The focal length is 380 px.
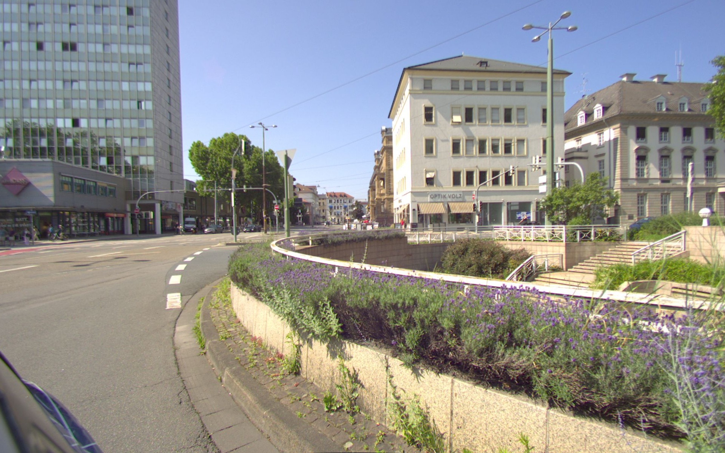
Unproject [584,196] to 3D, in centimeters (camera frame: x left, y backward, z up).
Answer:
(-1232, -2036, 149)

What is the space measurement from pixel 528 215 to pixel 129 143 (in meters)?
58.0

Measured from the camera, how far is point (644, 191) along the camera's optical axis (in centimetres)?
4725

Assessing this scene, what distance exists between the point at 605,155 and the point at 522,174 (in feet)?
43.3

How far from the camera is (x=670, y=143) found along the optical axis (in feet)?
156

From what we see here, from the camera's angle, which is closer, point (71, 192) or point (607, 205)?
point (607, 205)

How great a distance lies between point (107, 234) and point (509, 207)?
55.4 meters

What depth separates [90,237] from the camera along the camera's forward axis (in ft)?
164

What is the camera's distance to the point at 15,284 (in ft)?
31.8

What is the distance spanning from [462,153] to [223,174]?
5287 centimetres

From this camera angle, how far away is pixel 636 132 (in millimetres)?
47121

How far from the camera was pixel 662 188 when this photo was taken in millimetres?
47453

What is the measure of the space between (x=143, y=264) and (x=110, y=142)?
54166mm

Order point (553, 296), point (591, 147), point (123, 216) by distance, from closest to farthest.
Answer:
point (553, 296) → point (591, 147) → point (123, 216)

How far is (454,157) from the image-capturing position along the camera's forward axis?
44499mm

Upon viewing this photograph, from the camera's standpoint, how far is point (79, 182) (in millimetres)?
46271

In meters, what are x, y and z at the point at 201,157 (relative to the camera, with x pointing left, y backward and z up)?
(32.42, -78.48, 13.78)

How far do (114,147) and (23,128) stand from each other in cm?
1279

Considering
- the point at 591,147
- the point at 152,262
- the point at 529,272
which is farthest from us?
the point at 591,147

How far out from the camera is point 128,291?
8640mm

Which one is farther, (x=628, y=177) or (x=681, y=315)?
(x=628, y=177)

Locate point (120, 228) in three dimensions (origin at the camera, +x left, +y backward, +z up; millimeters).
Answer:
(36486, -58227, -456)

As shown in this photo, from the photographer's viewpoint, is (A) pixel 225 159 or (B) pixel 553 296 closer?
(B) pixel 553 296
